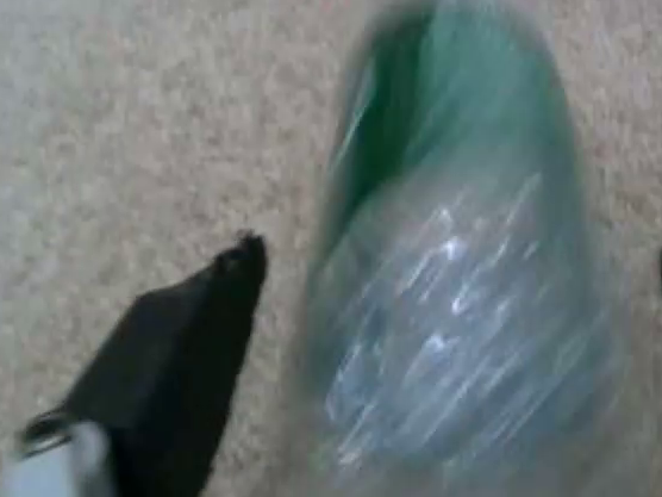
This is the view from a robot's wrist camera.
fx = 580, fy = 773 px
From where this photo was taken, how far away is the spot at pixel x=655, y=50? 0.223 meters from the camera.
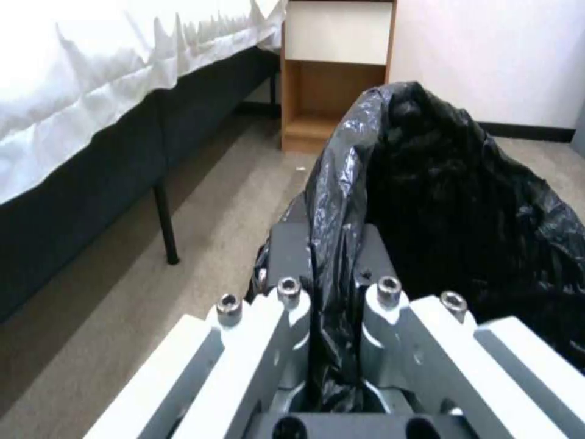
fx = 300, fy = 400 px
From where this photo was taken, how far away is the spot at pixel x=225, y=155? 1.205 meters from the camera.
